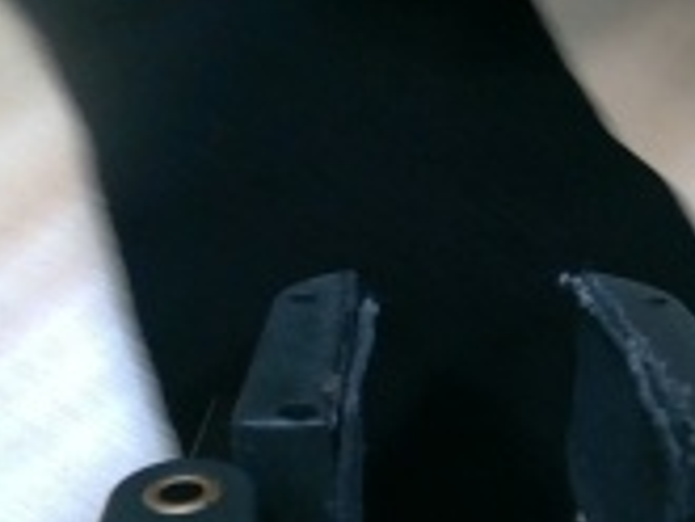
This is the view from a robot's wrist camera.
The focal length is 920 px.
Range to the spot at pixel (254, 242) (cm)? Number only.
12.8
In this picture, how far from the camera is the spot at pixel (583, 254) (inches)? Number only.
5.0
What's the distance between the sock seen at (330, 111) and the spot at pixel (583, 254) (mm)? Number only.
48
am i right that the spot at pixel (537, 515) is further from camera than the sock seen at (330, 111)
No
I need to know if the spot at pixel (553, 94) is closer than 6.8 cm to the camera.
No
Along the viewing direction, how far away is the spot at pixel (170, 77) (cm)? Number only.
15.3
